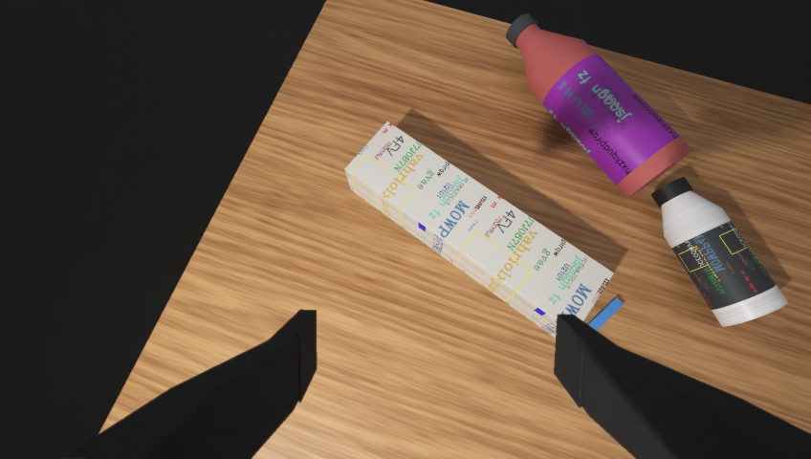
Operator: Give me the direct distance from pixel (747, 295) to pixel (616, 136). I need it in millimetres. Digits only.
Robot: 160
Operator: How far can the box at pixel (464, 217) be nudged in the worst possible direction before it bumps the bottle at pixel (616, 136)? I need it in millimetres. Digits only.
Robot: 79
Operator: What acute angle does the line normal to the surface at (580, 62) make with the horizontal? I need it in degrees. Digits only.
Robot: 82
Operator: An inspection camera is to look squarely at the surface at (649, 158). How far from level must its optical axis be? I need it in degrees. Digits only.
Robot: 58
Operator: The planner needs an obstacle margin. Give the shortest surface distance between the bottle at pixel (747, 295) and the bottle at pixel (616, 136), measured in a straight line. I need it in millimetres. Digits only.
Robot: 9
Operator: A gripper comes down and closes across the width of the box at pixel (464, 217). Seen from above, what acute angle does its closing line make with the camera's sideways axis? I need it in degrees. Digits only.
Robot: 51
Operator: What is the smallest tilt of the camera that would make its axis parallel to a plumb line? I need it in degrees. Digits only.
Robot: 19
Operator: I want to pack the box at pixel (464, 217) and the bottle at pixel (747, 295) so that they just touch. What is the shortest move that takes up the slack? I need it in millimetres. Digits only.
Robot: 73
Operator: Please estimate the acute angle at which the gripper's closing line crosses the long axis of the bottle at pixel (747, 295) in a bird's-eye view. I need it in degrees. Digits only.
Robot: 66
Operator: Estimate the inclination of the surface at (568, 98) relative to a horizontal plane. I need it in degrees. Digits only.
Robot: 58
